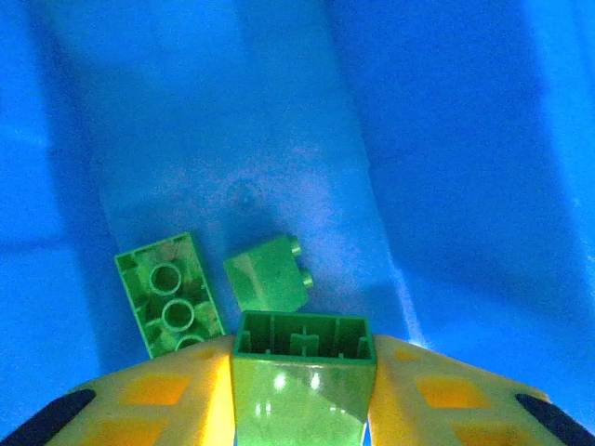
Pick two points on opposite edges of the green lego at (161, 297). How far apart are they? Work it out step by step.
Actual span ≈ 3.2 cm
Edges: (132, 307), (206, 282)
Span in the image = √((206 − 132)² + (307 − 282)²) = 78 px
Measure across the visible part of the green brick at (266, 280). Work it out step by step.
Actual span ≈ 3.1 cm
Edges: (234, 294), (298, 268)
Span in the image = √((298 − 234)² + (294 − 268)²) = 69 px
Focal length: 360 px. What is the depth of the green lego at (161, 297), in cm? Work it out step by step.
Distance from the camera = focal length × actual span / span in the image = 360 × 3.2 / 78 = 14.8 cm
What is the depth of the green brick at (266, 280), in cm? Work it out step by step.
Distance from the camera = focal length × actual span / span in the image = 360 × 3.1 / 69 = 16.2 cm
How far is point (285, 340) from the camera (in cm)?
9.2
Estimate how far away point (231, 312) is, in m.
0.170
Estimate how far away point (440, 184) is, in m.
0.126
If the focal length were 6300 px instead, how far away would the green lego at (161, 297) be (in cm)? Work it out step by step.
Distance from the camera = focal length × actual span / span in the image = 6300 × 3.2 / 78 = 258.5 cm
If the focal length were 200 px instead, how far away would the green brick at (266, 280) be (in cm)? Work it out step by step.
Distance from the camera = focal length × actual span / span in the image = 200 × 3.1 / 69 = 9.0 cm
